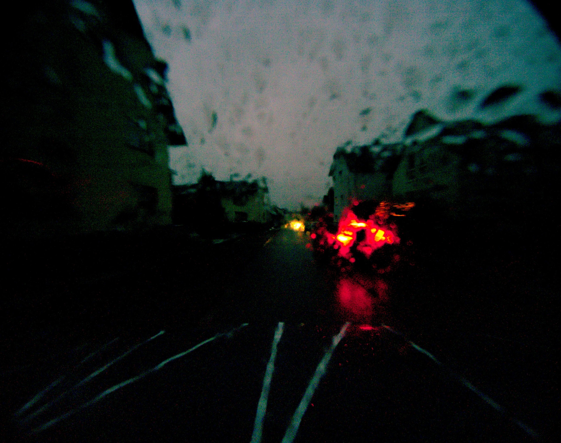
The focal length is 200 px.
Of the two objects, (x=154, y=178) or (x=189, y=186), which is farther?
(x=189, y=186)

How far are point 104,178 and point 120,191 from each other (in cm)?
77

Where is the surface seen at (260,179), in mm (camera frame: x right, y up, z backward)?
(-3841, 8081, -36158)

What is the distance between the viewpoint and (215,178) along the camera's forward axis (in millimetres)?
16456

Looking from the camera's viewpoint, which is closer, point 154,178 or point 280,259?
point 280,259

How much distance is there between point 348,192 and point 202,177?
50.8 ft

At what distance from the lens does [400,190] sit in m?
17.5

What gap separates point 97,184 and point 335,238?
27.6 ft

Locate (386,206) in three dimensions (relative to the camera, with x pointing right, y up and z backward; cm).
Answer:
(679, 110, -1276)

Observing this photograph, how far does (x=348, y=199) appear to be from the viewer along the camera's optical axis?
22.6 metres

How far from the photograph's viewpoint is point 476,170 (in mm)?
11115

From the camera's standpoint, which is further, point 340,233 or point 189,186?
point 189,186

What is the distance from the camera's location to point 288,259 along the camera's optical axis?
8.53 metres

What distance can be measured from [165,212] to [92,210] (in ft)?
15.3

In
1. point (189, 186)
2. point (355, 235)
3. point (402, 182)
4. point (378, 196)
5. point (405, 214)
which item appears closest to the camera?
point (355, 235)

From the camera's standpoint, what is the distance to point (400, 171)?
57.2ft

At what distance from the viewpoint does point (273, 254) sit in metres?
10.2

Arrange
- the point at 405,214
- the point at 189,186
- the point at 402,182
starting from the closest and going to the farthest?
1. the point at 405,214
2. the point at 402,182
3. the point at 189,186

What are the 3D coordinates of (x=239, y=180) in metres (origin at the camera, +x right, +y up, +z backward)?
(-7.92, 7.94, -36.70)

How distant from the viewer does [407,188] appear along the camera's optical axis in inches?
649

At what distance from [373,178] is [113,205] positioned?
801 inches

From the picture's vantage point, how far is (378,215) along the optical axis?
1391cm

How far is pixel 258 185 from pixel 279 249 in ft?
72.8
